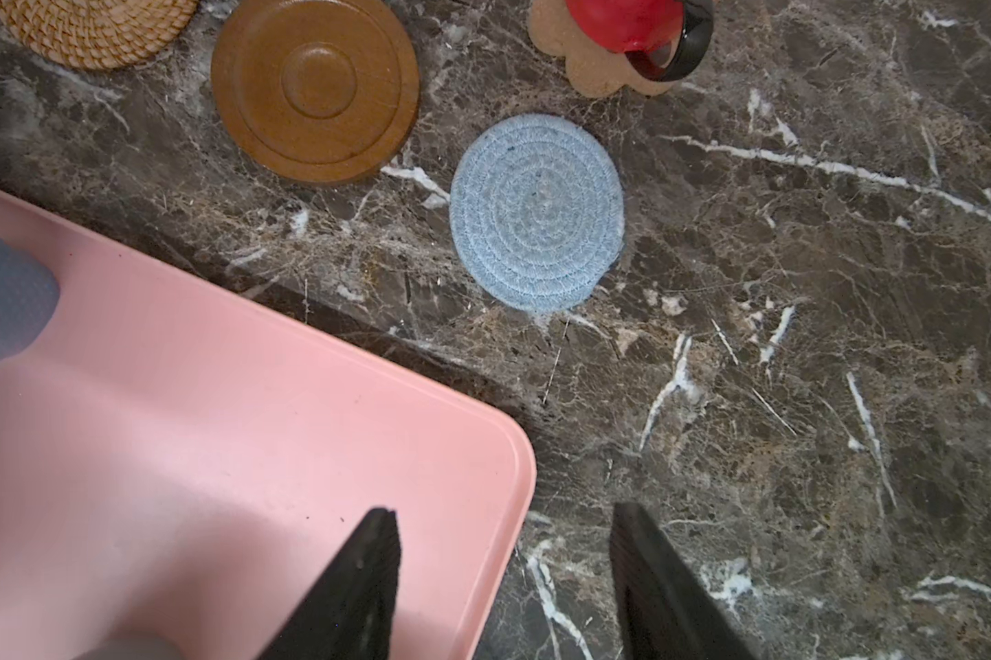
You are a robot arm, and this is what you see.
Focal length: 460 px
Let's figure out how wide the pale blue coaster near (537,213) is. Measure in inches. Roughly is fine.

About 4 inches.

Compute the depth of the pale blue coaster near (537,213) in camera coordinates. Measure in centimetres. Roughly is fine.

Roughly 27 centimetres from the viewpoint.

